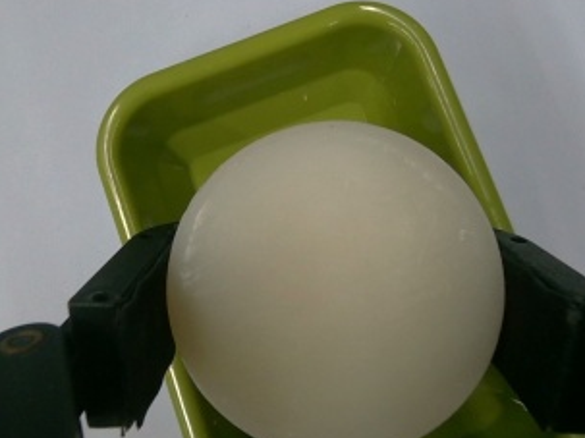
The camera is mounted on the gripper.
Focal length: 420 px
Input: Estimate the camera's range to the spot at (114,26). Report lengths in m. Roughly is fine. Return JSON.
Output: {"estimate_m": 0.15}
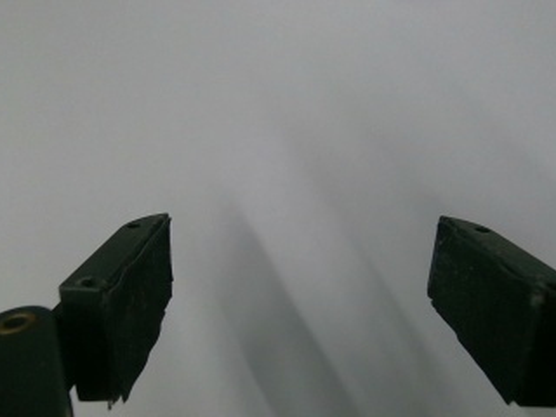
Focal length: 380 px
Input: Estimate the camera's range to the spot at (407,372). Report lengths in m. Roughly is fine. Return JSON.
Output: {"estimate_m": 0.12}
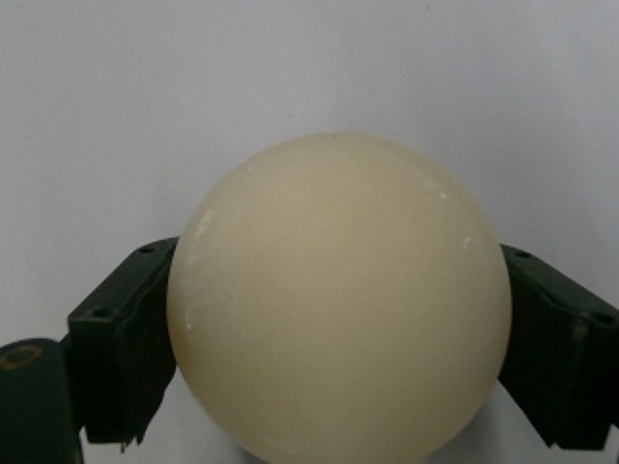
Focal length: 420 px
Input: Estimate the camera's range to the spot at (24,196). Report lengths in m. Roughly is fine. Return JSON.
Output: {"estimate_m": 0.12}
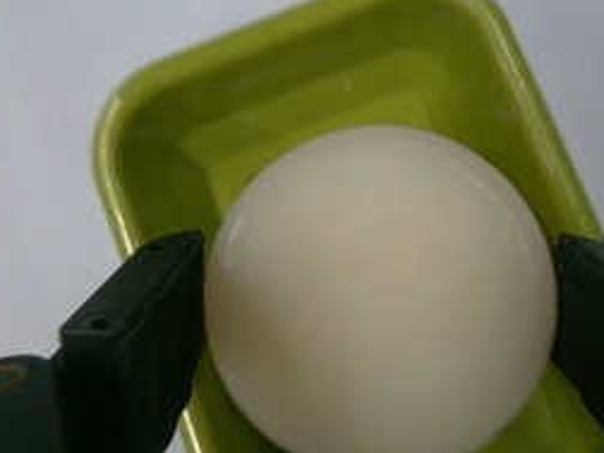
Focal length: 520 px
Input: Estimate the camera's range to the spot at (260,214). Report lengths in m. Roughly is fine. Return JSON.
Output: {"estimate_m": 0.08}
